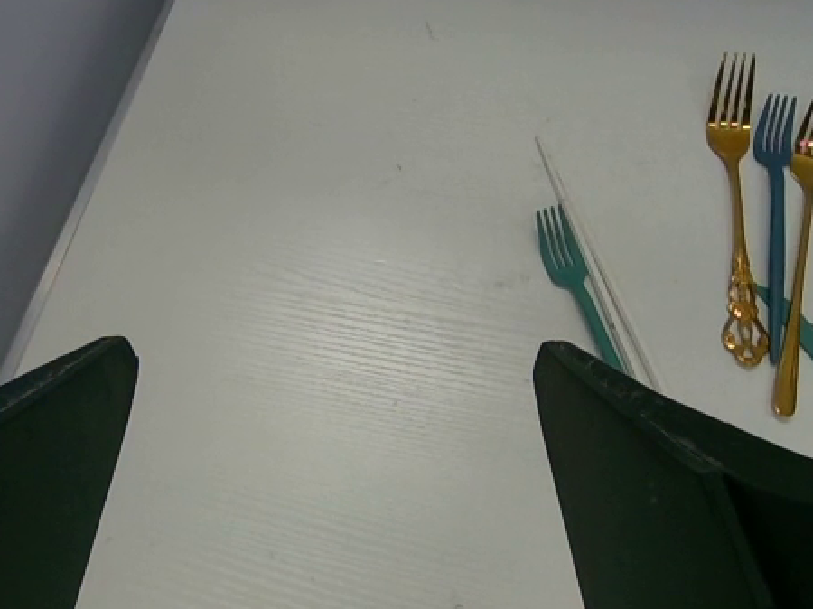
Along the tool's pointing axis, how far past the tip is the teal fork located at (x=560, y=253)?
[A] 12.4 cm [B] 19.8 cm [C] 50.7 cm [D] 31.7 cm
B
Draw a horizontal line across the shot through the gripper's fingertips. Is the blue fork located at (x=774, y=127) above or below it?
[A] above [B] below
A
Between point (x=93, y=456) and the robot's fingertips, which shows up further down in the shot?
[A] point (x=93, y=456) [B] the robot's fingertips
A
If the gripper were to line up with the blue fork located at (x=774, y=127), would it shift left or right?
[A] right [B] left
A
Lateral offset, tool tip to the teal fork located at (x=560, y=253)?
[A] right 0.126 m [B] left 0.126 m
A
